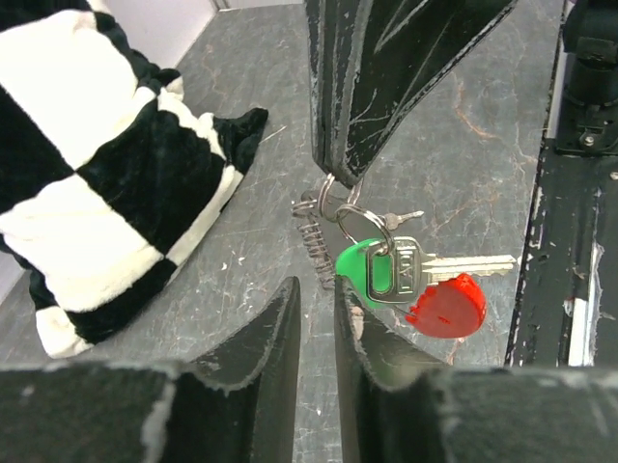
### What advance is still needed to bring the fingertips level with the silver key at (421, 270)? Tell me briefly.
Something like 5 millimeters.

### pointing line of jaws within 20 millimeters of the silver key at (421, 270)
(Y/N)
N

